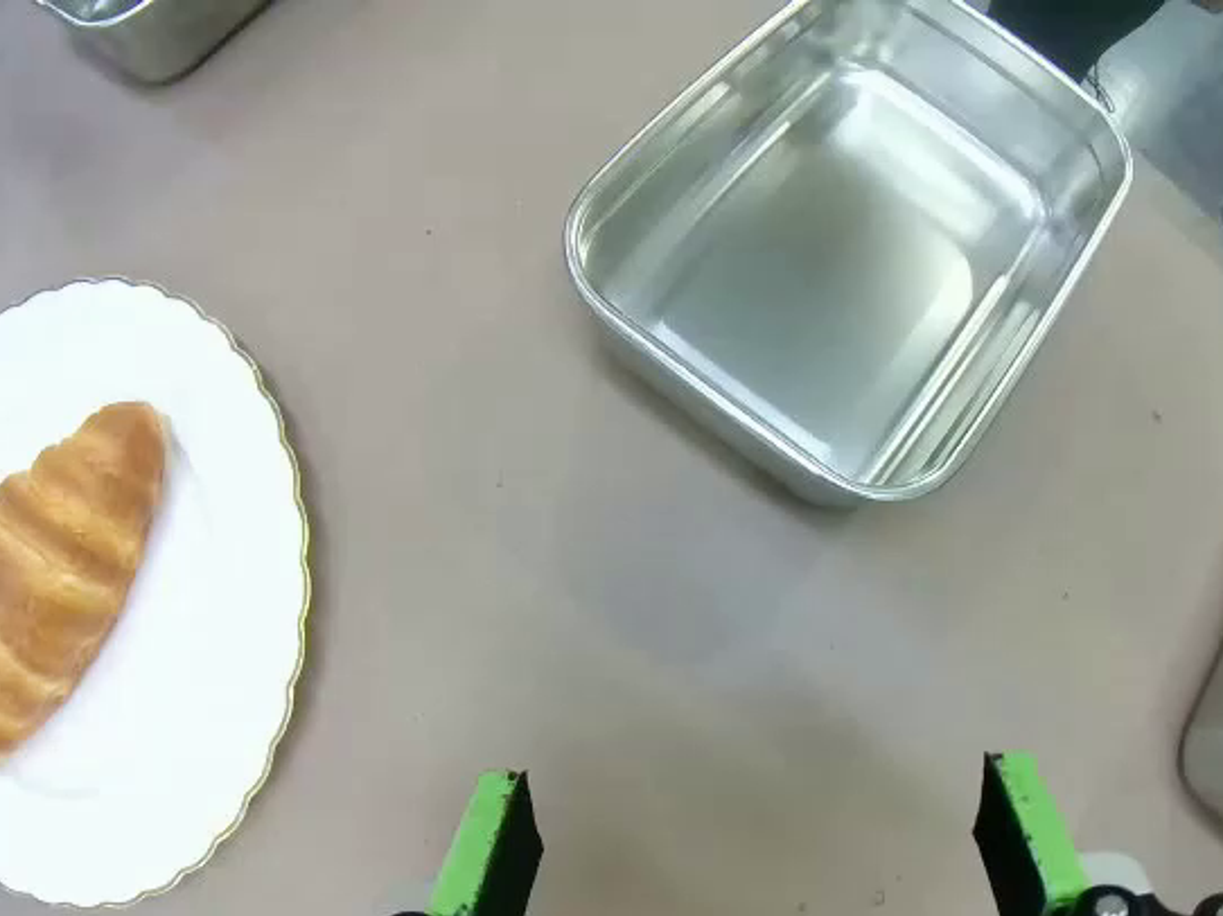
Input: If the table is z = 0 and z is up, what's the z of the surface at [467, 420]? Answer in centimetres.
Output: 0.0
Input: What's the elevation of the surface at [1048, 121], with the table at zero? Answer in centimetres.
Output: 3.5
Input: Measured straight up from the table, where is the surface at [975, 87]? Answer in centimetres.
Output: 2.6
